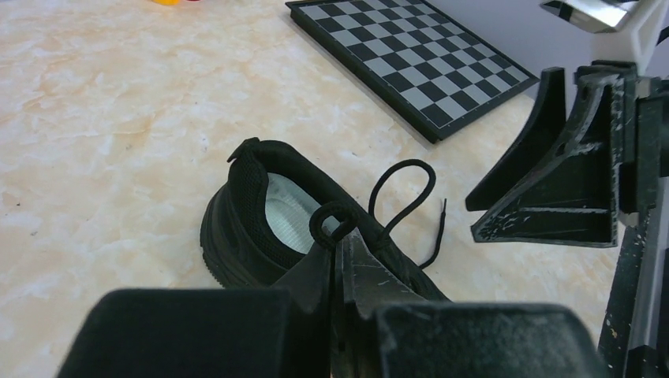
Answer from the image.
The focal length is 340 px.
Q: If you had to nudge the shoe at pixel [256, 240] into the gripper's reach, which direction, left or right, in the camera frame would you nudge it?
A: right
Q: Right or left: which direction should I push the checkerboard at pixel [442, 76] to close its gap with the photo's centre line?
A: left
